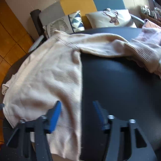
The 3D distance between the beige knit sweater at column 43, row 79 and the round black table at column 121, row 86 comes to 22.8 cm.
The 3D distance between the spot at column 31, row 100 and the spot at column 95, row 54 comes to 25.3 cm.
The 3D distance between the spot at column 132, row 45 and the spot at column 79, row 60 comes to 17.1 cm.
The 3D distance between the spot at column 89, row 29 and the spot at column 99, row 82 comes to 35.8 cm.
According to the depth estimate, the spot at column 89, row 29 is 37.8 cm from the camera.
